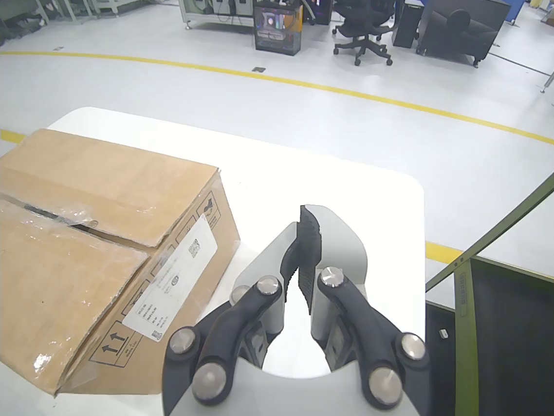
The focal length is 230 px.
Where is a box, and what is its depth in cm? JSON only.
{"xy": [118, 242], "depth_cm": 21.1}
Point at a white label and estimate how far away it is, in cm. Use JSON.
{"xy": [150, 317], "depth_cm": 22.3}
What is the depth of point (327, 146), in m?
1.60
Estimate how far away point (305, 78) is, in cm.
218.1
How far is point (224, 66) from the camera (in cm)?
224.0
